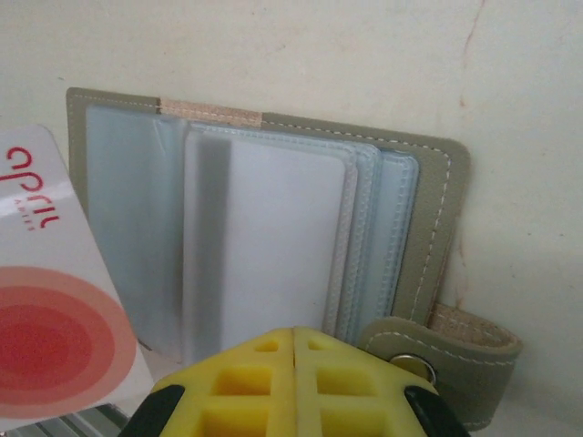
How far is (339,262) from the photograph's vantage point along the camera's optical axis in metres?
0.10

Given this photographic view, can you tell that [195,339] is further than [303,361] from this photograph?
Yes

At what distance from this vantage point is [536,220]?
0.08 metres

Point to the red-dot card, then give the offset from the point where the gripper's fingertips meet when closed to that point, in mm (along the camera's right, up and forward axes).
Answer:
[50,319], offset (-67, 6, 3)

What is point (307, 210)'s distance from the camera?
0.10 metres

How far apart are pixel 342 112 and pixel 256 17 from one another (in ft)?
0.13

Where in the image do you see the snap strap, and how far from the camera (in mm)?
(460, 350), 70 mm

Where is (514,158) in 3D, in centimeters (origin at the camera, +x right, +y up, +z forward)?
(4.9, 1.3, 7.8)

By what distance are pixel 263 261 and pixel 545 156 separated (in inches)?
2.92

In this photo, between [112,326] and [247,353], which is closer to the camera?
[247,353]

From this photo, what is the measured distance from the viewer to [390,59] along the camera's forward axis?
0.286ft

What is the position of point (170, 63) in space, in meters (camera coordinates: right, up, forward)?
(-0.042, 0.055, 0.125)

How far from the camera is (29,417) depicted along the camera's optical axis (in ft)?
0.35

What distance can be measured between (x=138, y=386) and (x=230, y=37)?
116 millimetres

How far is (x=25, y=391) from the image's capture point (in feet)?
0.34

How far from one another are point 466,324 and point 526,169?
0.04 m

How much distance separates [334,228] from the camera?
0.315 ft

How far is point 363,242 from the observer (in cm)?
9.6

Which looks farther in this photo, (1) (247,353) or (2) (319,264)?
(2) (319,264)
